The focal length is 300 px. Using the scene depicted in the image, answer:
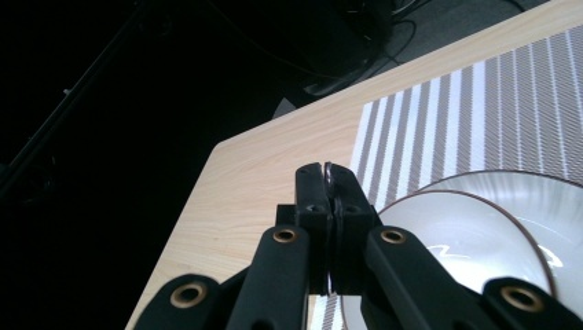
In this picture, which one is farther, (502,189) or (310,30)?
(310,30)

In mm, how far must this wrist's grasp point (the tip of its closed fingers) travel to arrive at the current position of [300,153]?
360

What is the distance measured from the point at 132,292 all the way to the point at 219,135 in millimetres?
753

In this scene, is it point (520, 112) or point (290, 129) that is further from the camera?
point (290, 129)

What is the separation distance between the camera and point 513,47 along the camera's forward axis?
292 mm

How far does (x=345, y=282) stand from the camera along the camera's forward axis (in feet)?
0.266

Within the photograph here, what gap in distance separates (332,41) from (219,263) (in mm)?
1356

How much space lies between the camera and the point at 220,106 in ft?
4.830

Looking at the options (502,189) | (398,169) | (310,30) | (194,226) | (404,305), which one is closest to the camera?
(404,305)

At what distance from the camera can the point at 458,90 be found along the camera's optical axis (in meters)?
0.312

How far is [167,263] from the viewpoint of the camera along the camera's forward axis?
620 millimetres

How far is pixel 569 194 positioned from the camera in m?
0.178

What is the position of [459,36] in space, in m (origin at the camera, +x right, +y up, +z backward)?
(0.745, 0.567, -1.309)

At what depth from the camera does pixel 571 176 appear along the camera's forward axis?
0.205 m

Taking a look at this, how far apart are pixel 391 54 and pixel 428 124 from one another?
145.8cm

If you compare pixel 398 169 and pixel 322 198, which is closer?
pixel 322 198

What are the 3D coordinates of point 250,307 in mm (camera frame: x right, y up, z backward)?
(-7, -24, -51)

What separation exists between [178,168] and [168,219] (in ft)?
0.721

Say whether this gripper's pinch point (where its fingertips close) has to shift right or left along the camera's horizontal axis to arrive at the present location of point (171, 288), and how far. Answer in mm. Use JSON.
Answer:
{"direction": "left", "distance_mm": 31}

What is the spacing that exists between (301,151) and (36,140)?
3.218 ft

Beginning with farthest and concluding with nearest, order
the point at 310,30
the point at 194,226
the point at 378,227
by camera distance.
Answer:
the point at 310,30
the point at 194,226
the point at 378,227

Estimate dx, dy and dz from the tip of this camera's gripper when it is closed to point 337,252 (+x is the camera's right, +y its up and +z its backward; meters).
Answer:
(0.004, -0.017, 0.033)

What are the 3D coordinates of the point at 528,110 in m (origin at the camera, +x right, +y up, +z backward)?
(0.199, 0.045, -0.249)

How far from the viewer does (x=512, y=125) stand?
252mm

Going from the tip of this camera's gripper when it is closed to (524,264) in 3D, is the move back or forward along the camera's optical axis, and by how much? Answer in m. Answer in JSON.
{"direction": "forward", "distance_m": 0.031}

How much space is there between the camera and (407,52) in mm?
1517

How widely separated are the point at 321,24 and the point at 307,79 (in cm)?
30.0
